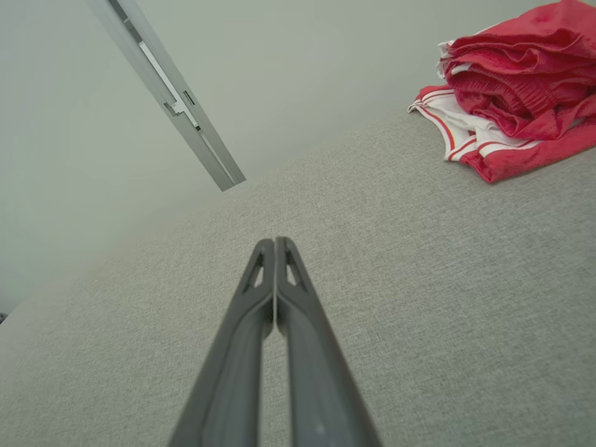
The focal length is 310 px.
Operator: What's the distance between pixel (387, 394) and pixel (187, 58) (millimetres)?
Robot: roughly 711 mm
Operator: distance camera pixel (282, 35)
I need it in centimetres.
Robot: roughly 64.1 cm
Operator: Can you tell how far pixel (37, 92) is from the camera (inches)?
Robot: roughly 24.5 in
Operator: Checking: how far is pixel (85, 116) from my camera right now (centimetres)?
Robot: roughly 66.9 cm
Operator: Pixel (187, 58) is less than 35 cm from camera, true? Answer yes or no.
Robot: no
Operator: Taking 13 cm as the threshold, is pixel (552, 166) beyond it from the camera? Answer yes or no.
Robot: yes
